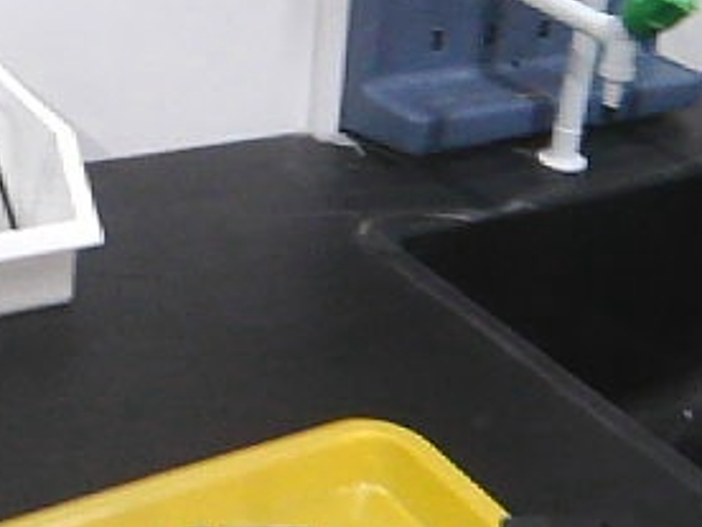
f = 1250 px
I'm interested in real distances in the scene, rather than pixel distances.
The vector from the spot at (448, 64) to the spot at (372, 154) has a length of 137 millimetres.
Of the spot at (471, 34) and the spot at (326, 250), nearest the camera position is the spot at (326, 250).
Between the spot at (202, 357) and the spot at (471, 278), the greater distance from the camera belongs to the spot at (471, 278).
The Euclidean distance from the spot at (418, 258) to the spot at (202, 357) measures 268 millimetres.
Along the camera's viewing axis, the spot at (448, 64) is 1211 millimetres out.
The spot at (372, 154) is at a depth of 1142 millimetres.
